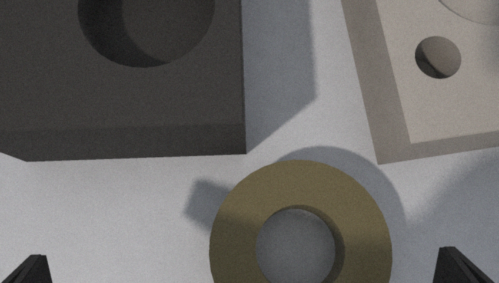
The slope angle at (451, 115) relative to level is 0 degrees.
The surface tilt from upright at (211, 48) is 90 degrees.
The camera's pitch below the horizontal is 77 degrees.
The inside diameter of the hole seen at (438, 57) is 0.016 m.
